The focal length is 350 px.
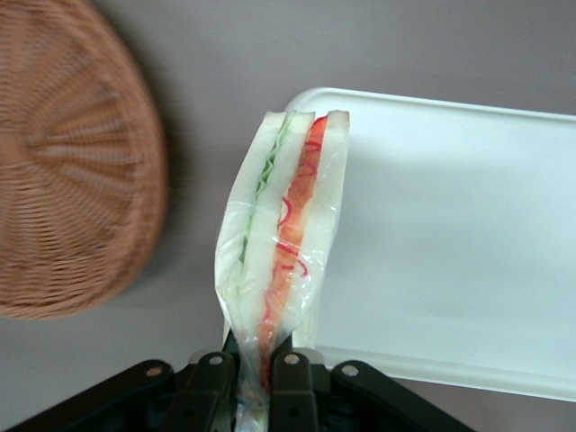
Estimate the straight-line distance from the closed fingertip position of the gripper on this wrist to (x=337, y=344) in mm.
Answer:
216

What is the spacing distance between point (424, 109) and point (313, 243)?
0.654 ft

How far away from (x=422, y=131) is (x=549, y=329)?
23.1cm

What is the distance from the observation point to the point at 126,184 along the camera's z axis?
0.30 meters

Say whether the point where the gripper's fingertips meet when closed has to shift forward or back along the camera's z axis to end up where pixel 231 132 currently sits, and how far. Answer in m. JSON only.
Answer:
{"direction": "forward", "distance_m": 0.129}

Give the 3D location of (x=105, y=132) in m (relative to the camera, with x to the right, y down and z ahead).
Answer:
(-0.152, -0.073, 0.286)

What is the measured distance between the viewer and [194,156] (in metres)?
0.30

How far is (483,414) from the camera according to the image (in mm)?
374

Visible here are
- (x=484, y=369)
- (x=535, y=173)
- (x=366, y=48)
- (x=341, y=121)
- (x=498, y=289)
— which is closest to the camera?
(x=341, y=121)

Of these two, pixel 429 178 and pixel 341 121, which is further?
pixel 429 178

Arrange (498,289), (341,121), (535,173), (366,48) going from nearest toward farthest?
(341,121), (366,48), (535,173), (498,289)

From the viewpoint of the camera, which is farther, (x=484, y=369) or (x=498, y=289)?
(x=484, y=369)

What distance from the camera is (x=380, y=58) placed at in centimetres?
26.6

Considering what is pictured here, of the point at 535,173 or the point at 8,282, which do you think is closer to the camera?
the point at 535,173

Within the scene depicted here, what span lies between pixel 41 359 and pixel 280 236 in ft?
1.37

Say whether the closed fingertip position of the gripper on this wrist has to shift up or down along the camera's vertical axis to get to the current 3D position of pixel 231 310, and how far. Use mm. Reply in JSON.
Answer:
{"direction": "up", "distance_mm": 20}

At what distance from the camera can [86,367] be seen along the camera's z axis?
0.40 meters

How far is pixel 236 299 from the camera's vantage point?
0.12 m

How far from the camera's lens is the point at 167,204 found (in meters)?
0.32

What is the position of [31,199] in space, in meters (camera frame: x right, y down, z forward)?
(-0.235, -0.019, 0.315)

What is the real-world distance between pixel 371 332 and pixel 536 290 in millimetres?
156

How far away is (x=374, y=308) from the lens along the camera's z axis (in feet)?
1.11

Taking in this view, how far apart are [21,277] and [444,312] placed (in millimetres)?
403

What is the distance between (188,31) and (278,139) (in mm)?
173

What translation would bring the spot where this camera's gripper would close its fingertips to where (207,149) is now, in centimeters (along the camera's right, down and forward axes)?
(-5.9, -11.3, 13.5)

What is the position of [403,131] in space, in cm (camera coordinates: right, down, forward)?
(9.2, -7.2, 28.2)

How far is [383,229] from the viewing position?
1.021ft
